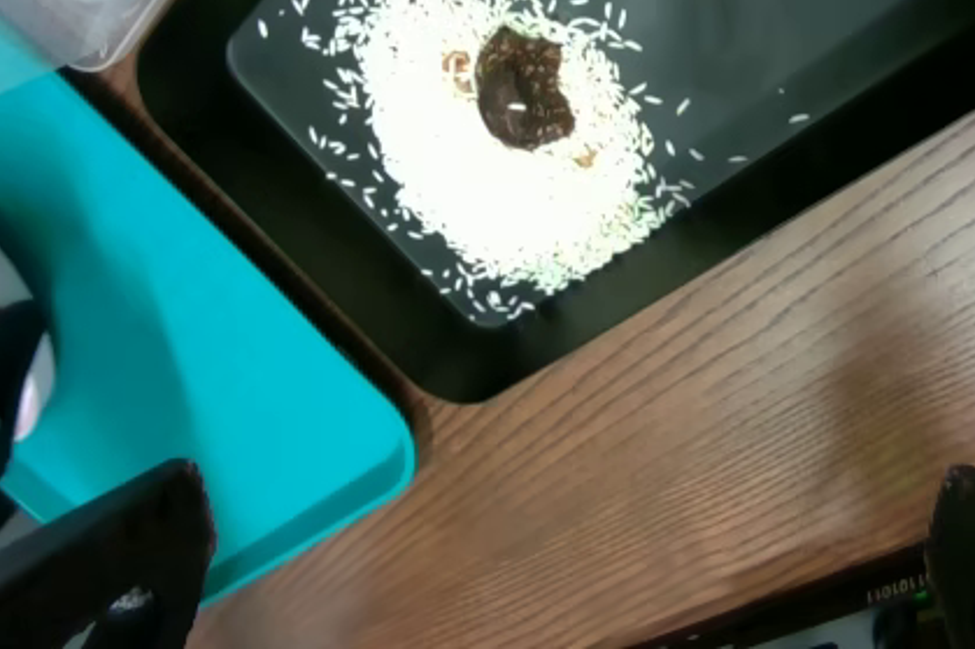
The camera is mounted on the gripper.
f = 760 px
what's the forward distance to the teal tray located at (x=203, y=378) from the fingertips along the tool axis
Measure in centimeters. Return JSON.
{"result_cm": 26.1}

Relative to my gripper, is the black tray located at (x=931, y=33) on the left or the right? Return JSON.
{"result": "right"}

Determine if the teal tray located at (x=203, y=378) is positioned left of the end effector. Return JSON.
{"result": true}

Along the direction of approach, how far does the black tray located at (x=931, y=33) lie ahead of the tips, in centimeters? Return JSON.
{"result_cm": 17.3}

